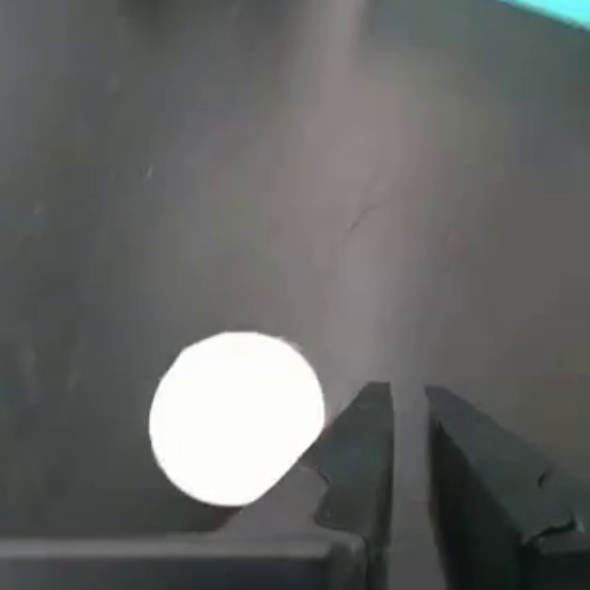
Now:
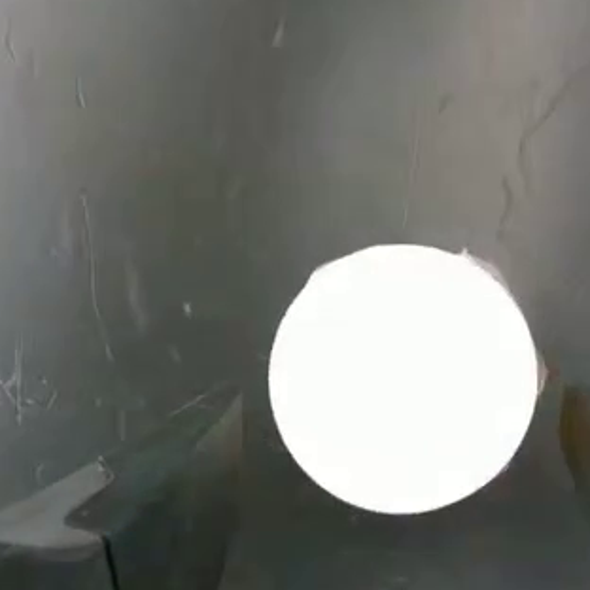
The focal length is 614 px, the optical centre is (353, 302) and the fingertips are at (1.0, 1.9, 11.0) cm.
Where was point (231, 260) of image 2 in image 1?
[109, 339]
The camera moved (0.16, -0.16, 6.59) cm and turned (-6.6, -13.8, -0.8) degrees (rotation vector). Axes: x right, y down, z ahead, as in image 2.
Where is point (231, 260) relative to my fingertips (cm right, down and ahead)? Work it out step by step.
Match in image 1: (109, 339)
Lens distortion: small
With the camera's turn undone = (109, 339) rotated by (6.6, 13.8, 0.8) degrees = (268, 266)
Disparity in x = 268 - 231 = 37 px
Pixels from centre = 268 - 353 = -85 px
Depth = (focal length * move right - pixels from centre * move ahead) / disparity = (614 * 0.16 - (-85) * 6.59) / 37 = (98.24 - (-560.15)) / 37 = 658.39 / 37 = 17.8 cm
Right of the camera = (x - centre x) * depth / focal length = (231 - 353) * 17.8 / 614 = -3.5 cm
Down from the camera = (y - centre y) * depth / focal length = (260 - 302) * 17.8 / 614 = -1.2 cm
From the fingertips = (right, down, depth) - fingertips = (-3.5, -1.2, 17.8) - (1.0, 1.9, 11.0) = (-4.5, -3.1, 6.8) cm
Would closing now pinch that exact spot? no
